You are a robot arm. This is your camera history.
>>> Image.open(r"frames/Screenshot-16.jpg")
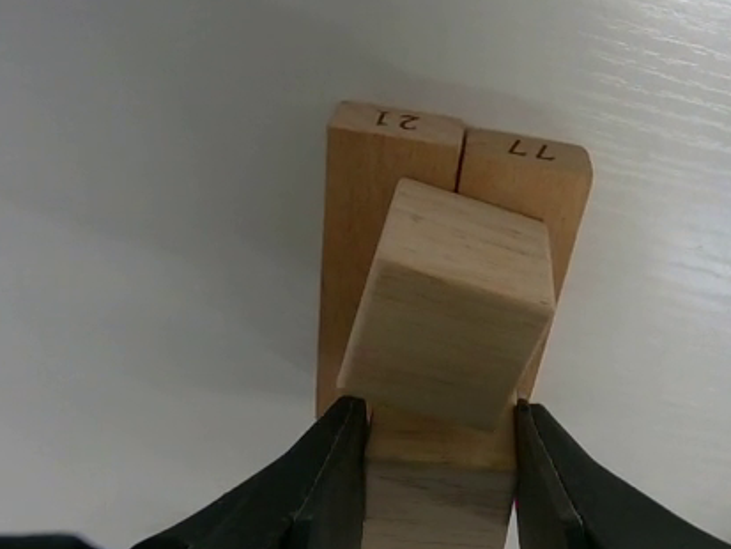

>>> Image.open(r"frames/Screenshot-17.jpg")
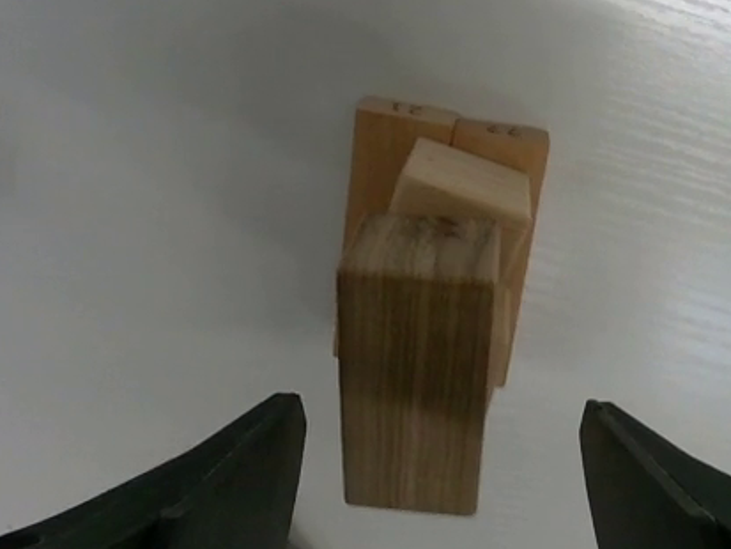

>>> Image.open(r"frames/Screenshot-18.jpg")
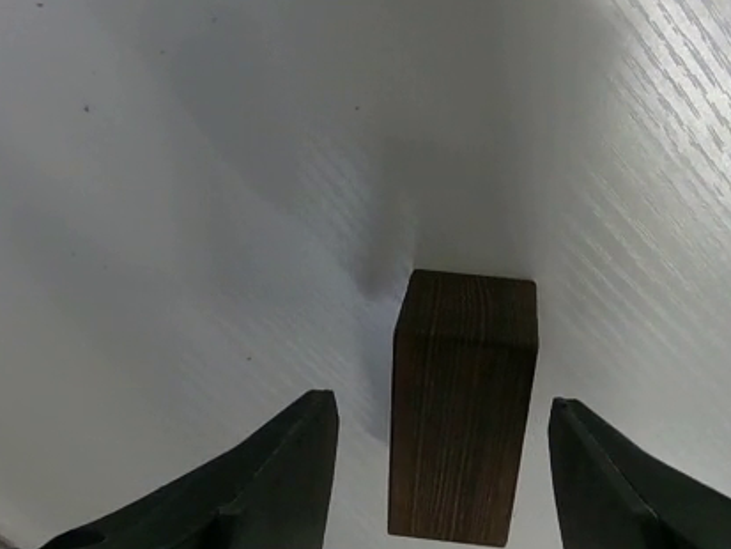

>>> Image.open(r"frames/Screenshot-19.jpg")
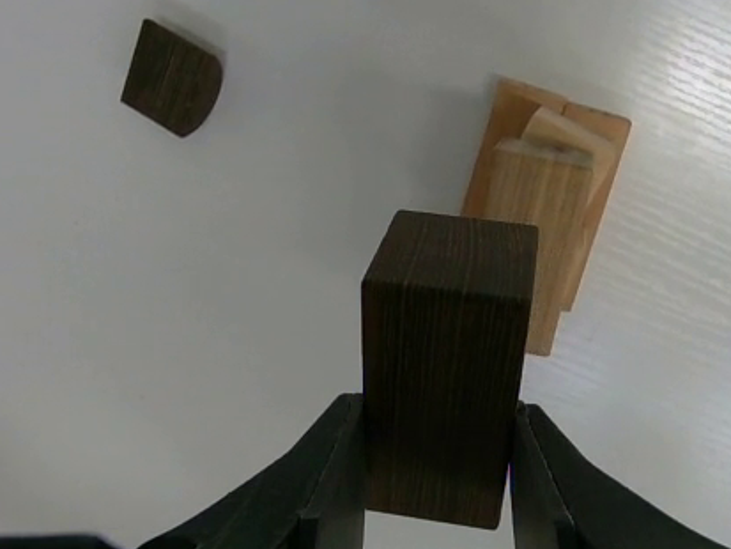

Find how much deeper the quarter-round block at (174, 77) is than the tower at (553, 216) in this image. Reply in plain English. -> The camera's distance to the quarter-round block at (174, 77) is greater than its distance to the tower at (553, 216) by 7.7 cm.
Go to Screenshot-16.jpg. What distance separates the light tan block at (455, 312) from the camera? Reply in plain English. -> The distance from the camera to the light tan block at (455, 312) is 10.7 cm.
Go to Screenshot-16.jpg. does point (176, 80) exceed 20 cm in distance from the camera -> No
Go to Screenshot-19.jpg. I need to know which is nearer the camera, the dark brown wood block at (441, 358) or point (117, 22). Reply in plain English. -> Of the dark brown wood block at (441, 358) and point (117, 22), the shallower in depth is the dark brown wood block at (441, 358).
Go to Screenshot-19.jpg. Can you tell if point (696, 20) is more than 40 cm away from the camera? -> No
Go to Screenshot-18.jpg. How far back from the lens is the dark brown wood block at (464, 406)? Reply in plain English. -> The photo places the dark brown wood block at (464, 406) at a depth of 14.1 cm.
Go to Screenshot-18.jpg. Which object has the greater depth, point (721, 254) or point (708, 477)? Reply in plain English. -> Seen from the camera, of point (721, 254) and point (708, 477) the further one is point (708, 477).
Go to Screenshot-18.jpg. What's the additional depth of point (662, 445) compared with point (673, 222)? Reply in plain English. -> Relative to the camera, point (662, 445) is deeper than point (673, 222) by 2.7 cm.
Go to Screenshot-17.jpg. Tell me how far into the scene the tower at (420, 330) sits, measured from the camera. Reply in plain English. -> The range from the camera to the tower at (420, 330) is 12.7 cm.
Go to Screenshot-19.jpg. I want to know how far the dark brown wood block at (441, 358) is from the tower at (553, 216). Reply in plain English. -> Straight-line distance, the dark brown wood block at (441, 358) to the tower at (553, 216): 9.4 cm.
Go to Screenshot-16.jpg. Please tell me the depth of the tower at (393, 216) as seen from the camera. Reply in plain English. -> In camera coordinates, the tower at (393, 216) has a depth of 11.6 cm.
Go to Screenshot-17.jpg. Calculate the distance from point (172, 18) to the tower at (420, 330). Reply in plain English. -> The distance of point (172, 18) from the tower at (420, 330) is about 11.1 cm.
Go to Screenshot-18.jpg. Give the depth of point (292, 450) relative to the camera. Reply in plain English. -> From the look of it, point (292, 450) is 10.9 cm from the camera.
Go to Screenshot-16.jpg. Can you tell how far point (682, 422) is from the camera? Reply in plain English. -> The camera sees point (682, 422) at a depth of 16.6 cm.
